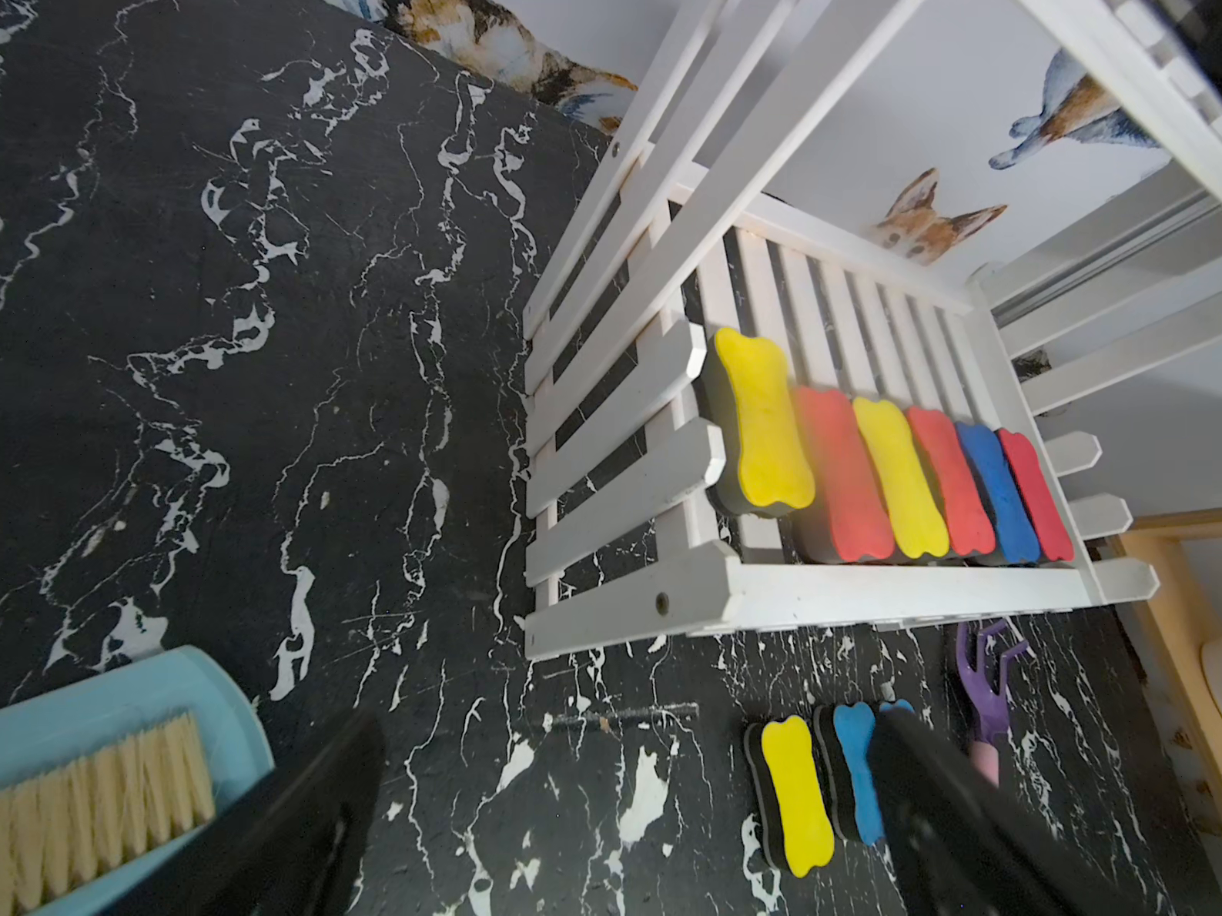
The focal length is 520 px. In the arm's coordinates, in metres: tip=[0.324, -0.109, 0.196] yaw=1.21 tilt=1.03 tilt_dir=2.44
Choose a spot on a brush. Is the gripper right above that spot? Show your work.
Brush: pixel (62, 850)
Going straight down, the gripper lands at: (433, 728)
Error right in the image ≈ -0.115 m
Error up in the image ≈ -0.034 m
Image right, in the arm's axes = (cos(yaw), sin(yaw)) = (cos(1.21), sin(1.21)) = (0.353, 0.936)
Image up, in the arm's axes = (-sin(yaw), cos(yaw)) = (-0.936, 0.353)
Move = error right × image right + error up × image up = -0.115 × (0.353, 0.936) + (-0.034) × (-0.936, 0.353) = (-0.009, -0.120) m
New position = tip + move = (0.324, -0.109) + (-0.009, -0.120) = (0.315, -0.229) m
Length of the move = √((-0.009)² + (-0.120)²) = 0.120 m
Lined up (within 0.02 m)? 0.120 ≥ 0.02, so no
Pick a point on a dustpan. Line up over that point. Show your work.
Dustpan: pixel (145, 690)
Going straight down, the gripper lands at: (433, 728)
Error right in the image ≈ -0.109 m
Error up in the image ≈ 0.012 m
Image right, in the arm's axes = (cos(yaw), sin(yaw)) = (cos(1.21), sin(1.21)) = (0.353, 0.936)
Image up, in the arm's axes = (-sin(yaw), cos(yaw)) = (-0.936, 0.353)
Move = error right × image right + error up × image up = -0.109 × (0.353, 0.936) + 0.012 × (-0.936, 0.353) = (-0.050, -0.098) m
New position = tip + move = (0.324, -0.109) + (-0.050, -0.098) = (0.274, -0.207) m
Length of the move = √((-0.050)² + (-0.098)²) = 0.110 m
Lined up before moving (within 0.02 m)? 0.110 ≥ 0.02, so no
